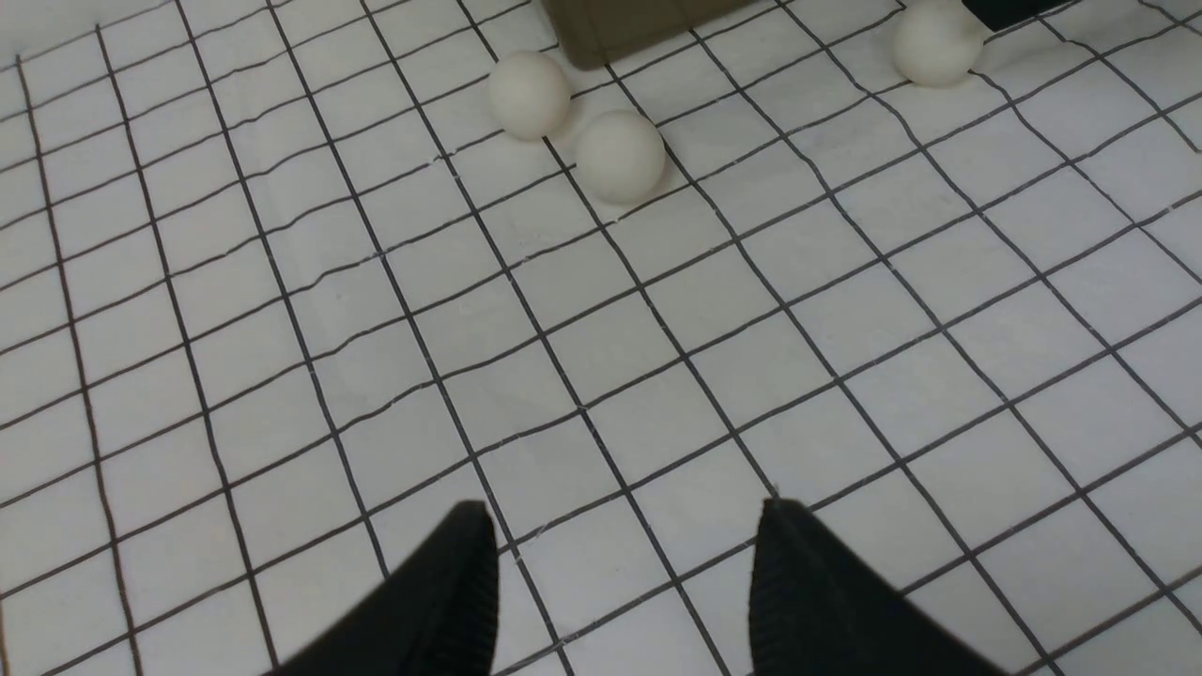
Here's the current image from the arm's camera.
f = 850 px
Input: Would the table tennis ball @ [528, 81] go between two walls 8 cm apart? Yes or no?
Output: Yes
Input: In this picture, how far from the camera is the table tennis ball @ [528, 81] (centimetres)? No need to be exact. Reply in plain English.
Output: The distance between the lens and the table tennis ball @ [528, 81] is 40 cm.
